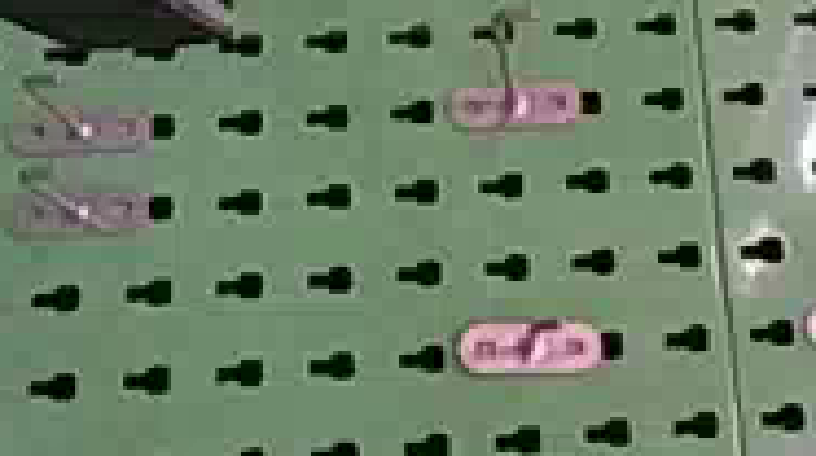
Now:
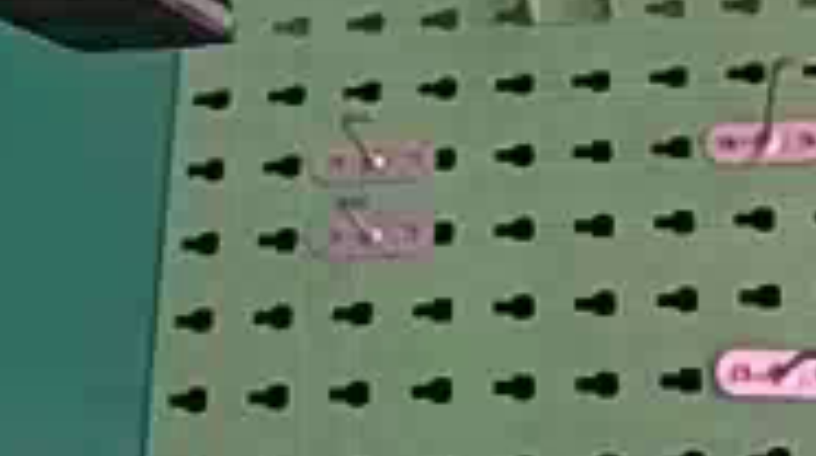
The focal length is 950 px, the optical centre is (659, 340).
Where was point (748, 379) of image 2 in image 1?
[493, 355]
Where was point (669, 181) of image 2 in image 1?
[410, 148]
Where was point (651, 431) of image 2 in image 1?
[391, 415]
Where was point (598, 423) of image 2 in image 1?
[334, 408]
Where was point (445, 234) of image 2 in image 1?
[162, 210]
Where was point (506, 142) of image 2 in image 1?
[231, 108]
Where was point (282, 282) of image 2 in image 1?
out of view
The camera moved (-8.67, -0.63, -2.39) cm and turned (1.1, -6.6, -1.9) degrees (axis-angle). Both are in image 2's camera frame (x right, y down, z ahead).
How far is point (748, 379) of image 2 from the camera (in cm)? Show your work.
In image 1: (493, 355)
Lens distortion: small
Without the rotation = (493, 355) rotated by (-1.1, 6.6, 1.9) degrees = (603, 369)
Parallax in x = 603 - 748 = -145 px
Pixels from centre = 603 - 659 = -56 px
Depth = (focal length * move right - pixels from centre * move ahead) / parallax = (950 * (-8.67) - (-56) * (-2.39)) / (-145) = (-8236.5 - 133.84) / (-145) = -8370.34 / (-145) = 57.7 cm
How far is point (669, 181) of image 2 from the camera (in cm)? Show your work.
In image 1: (410, 148)
Lens distortion: small
Without the rotation = (410, 148) rotated by (-1.1, 6.6, 1.9) degrees = (531, 165)
Parallax in x = 531 - 669 = -138 px
Pixels from centre = 531 - 659 = -128 px
Depth = (focal length * move right - pixels from centre * move ahead) / parallax = (950 * (-8.67) - (-128) * (-2.39)) / (-138) = (-8236.5 - 305.92) / (-138) = -8542.42 / (-138) = 61.9 cm
